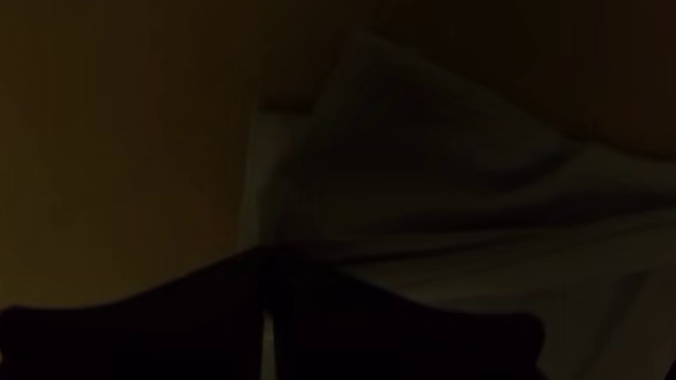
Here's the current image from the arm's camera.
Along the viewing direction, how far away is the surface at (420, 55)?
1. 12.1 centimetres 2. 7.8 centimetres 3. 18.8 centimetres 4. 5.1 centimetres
3
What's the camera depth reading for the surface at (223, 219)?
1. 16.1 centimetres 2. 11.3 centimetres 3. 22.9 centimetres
1
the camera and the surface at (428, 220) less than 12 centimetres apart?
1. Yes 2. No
2
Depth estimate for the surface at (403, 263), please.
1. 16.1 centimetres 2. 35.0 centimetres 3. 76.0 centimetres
1
